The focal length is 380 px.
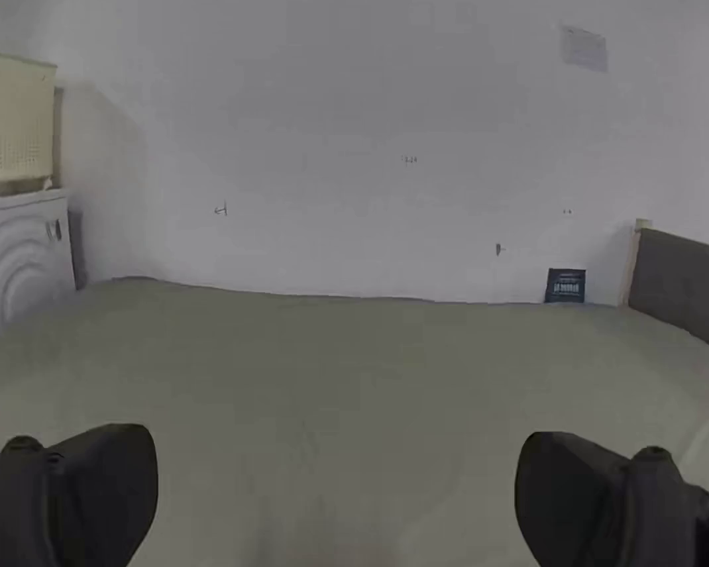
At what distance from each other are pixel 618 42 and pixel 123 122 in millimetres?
1939

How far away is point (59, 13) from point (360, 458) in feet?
6.436

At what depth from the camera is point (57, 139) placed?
1.150 m

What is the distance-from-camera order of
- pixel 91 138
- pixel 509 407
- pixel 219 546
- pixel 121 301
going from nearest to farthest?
pixel 219 546
pixel 509 407
pixel 121 301
pixel 91 138

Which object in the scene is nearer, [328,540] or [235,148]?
[328,540]

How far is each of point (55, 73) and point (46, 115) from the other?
0.925 feet

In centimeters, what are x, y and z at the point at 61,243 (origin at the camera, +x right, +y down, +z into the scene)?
(-104.8, -13.1, 107.4)

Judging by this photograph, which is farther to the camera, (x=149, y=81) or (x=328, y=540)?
(x=149, y=81)

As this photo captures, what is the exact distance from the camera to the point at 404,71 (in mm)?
1107

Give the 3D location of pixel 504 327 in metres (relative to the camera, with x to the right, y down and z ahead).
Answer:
(0.431, 0.129, 1.025)

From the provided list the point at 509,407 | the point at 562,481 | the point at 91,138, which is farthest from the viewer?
the point at 91,138

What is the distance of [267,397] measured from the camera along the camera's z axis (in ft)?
2.090

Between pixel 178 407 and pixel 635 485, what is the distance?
25.51 inches

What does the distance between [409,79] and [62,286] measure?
141.7 centimetres

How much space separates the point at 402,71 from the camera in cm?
110.7

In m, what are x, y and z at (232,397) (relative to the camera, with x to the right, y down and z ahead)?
(-0.214, 0.204, 0.624)

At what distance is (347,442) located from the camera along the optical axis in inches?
21.47

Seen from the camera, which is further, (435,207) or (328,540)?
(435,207)

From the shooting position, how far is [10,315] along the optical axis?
2.697ft

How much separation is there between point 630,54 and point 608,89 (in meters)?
0.217

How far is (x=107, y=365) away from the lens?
0.655 m

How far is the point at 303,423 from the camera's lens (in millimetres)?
577

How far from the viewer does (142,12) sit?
3.365ft
